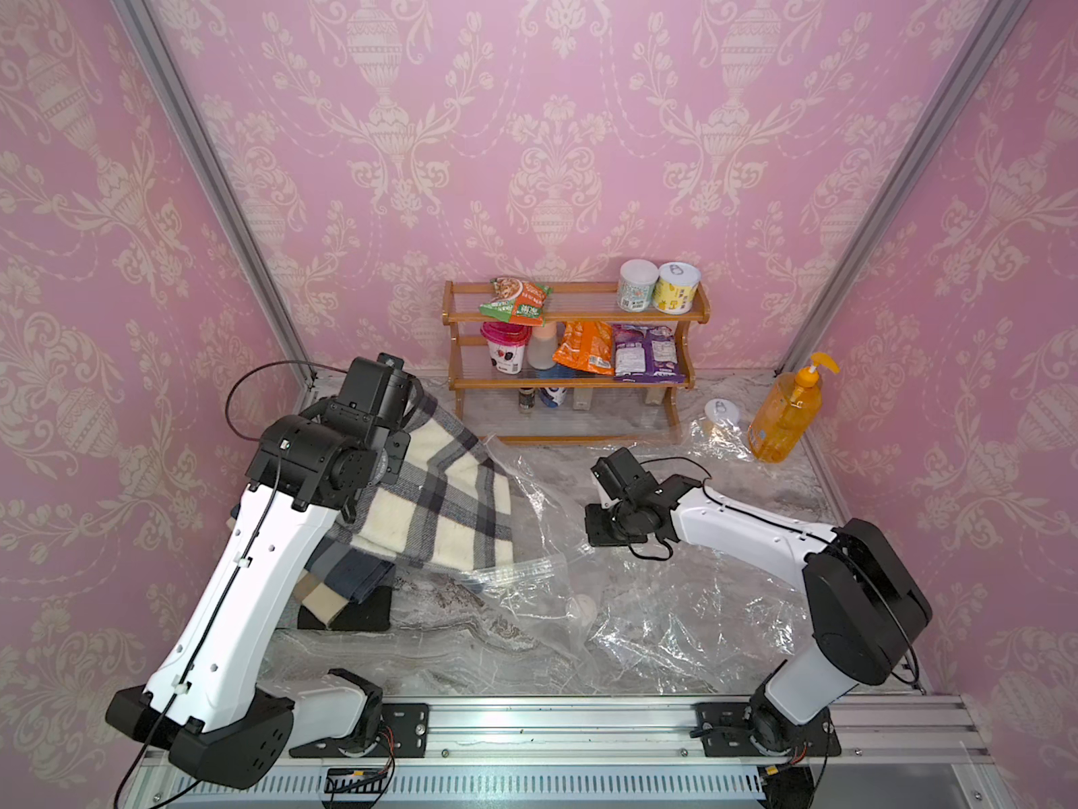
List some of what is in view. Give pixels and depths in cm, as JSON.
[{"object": "orange snack bag", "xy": [585, 345], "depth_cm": 102.2}, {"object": "small white bottle on shelf", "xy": [542, 341], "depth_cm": 97.8}, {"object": "pink lid yogurt cup", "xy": [506, 342], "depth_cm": 95.0}, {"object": "purple snack bag", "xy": [645, 352], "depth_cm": 101.3}, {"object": "wooden three-tier shelf", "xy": [525, 336], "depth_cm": 94.2}]
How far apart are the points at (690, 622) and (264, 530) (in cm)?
71.8
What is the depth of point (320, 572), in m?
0.827
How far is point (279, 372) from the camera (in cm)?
115.0
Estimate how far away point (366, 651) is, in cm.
83.2
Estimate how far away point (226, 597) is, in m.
0.387
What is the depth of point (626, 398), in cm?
118.4
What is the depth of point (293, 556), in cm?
41.2
